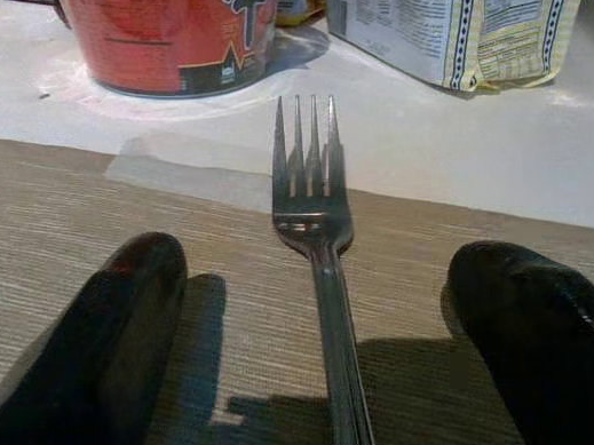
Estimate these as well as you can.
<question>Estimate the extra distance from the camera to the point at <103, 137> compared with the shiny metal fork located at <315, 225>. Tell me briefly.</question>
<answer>About 4.6 cm.</answer>
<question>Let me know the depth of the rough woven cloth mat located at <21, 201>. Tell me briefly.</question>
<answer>Roughly 15.1 cm.</answer>
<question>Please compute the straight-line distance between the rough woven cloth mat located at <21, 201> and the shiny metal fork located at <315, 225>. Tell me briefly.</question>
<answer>Around 9.9 cm, point to point.</answer>
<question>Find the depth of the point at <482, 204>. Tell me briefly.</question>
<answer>16.2 cm.</answer>
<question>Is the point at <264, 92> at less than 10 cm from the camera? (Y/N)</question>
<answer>N</answer>
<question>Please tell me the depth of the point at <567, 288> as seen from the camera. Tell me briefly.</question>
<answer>7.3 cm, roughly.</answer>
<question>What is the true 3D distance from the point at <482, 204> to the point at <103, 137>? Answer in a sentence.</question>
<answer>The distance is about 15.3 cm.</answer>
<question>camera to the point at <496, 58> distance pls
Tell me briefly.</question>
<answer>Approximately 23.3 cm.</answer>
